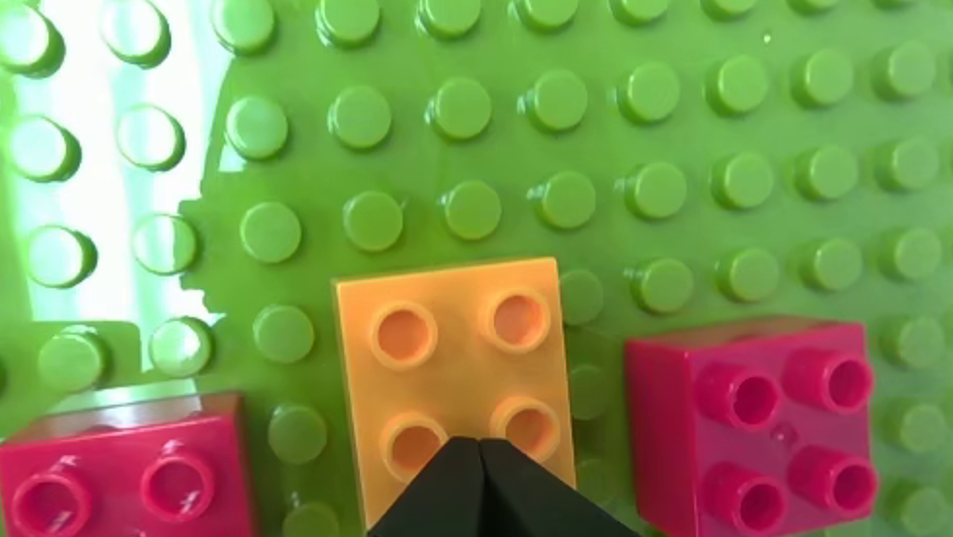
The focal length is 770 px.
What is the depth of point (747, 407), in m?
0.12
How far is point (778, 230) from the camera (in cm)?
13.6
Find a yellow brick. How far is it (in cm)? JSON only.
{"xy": [452, 378], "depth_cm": 11.2}
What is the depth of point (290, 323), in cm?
12.3
